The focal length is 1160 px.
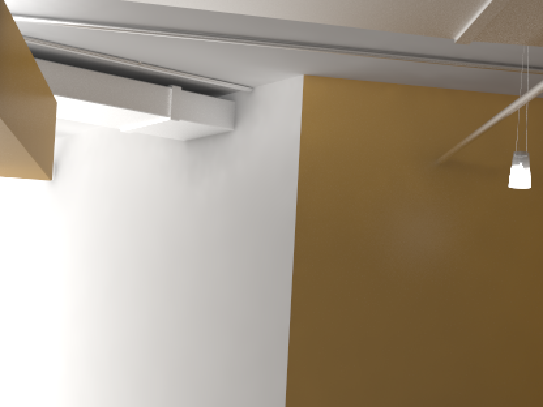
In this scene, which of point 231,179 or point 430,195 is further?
point 231,179

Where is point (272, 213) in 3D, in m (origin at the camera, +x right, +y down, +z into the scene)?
(0.01, 0.10, 11.22)

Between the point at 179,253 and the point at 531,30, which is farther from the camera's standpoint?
the point at 179,253

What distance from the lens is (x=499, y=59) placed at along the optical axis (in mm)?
9944

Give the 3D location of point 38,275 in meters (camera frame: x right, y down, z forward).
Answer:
(-3.02, 0.96, 15.56)

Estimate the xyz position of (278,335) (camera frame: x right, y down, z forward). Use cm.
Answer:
(7, 124, 1088)

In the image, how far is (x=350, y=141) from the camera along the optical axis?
36.1 feet

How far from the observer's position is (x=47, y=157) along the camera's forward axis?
33.2ft

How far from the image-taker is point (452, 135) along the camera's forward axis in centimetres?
1110

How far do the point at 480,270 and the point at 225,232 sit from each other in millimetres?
2654

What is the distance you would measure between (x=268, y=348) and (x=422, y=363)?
1469mm

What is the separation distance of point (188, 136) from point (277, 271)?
2.18 metres

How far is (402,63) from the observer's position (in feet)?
33.9

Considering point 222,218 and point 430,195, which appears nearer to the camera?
point 430,195

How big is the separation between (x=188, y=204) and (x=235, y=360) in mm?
1963

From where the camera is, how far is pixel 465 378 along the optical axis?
10814 millimetres

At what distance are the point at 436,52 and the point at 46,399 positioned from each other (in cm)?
761

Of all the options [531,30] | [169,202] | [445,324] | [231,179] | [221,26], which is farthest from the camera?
[169,202]

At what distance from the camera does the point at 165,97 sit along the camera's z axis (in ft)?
37.9

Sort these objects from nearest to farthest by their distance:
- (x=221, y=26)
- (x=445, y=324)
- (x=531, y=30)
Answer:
(x=531, y=30), (x=221, y=26), (x=445, y=324)

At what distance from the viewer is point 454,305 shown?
10.9 m

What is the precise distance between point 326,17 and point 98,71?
4552mm

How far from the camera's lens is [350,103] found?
1106cm
